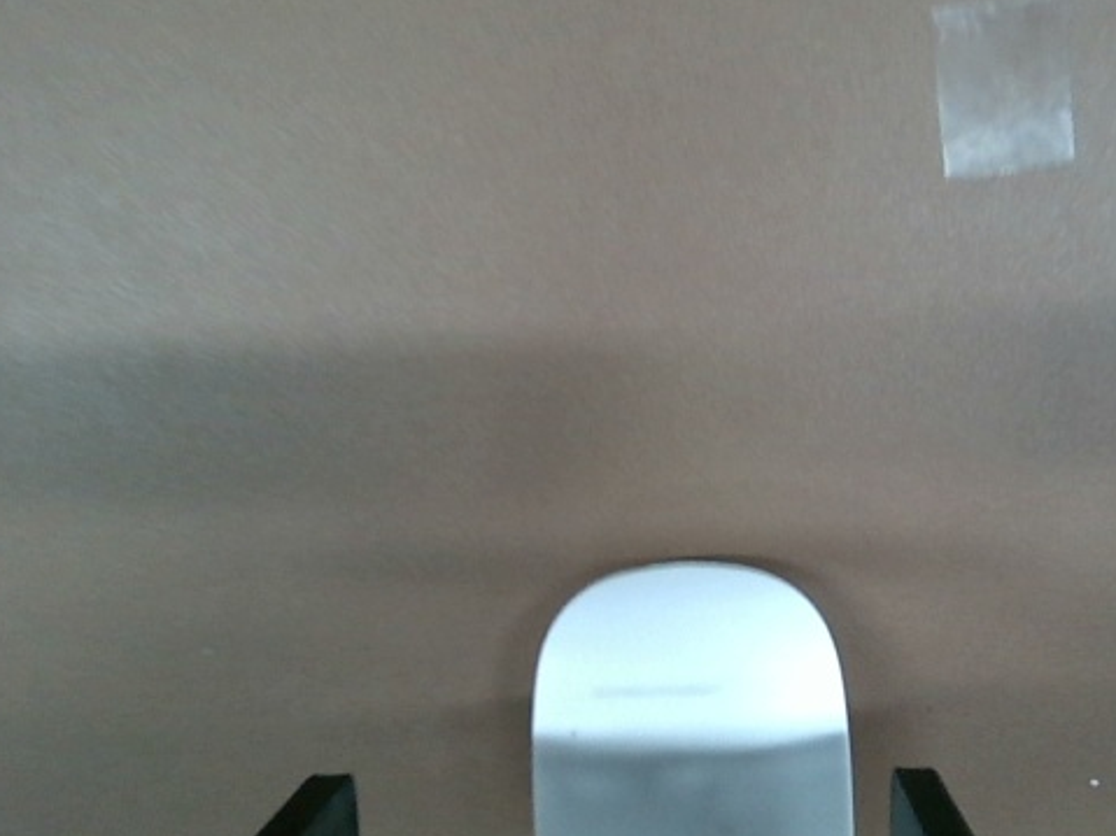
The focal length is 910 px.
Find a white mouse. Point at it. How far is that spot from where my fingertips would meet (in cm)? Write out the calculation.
Where the fingertips would meet: at (628, 789), depth ≈ 16.4 cm
White mouse: at (690, 718), depth ≈ 16.8 cm
Forward = object depth - fingertip depth = 16.8 - 16.4 = 0.4 cm
Right of the fingertips ≈ 1.1 cm
Down from the fingertips ≈ -1.2 cm
Distance = √(forward² + right² + down²) = √(0.4² + 1.1² + (-1.2)²) = 1.7 cm
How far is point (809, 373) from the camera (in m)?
0.171
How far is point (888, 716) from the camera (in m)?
0.182
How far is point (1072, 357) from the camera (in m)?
0.171
